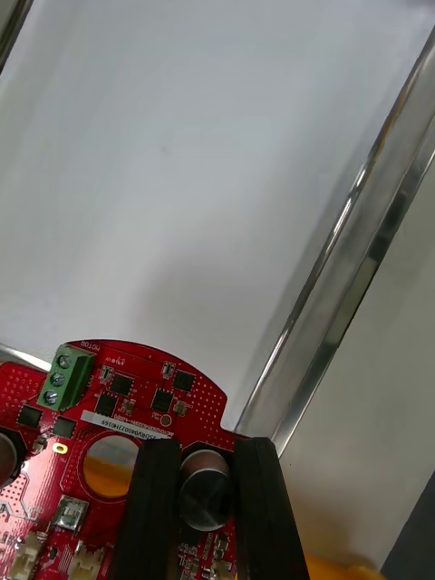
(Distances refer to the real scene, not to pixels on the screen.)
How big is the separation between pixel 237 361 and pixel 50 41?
21.5cm

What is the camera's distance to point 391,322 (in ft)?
0.76

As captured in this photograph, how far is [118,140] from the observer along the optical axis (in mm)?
205

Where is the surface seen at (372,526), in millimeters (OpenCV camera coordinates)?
(113, 169, 243)

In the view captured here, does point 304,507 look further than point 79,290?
Yes

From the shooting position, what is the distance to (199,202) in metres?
0.21

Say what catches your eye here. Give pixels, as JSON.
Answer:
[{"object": "round red circuit board", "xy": [136, 407]}]

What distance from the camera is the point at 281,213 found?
219 mm

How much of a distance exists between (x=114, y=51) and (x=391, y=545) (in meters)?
0.37

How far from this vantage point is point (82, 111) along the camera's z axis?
0.20 meters

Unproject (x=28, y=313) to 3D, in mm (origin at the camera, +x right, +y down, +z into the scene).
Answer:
(-106, 19, 209)

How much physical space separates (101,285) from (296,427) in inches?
5.89

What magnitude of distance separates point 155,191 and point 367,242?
0.13 metres

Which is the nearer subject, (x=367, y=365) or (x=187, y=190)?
(x=187, y=190)

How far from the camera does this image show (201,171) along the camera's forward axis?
0.21m

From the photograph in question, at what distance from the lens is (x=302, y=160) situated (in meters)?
0.22

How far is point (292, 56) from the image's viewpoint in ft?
0.69
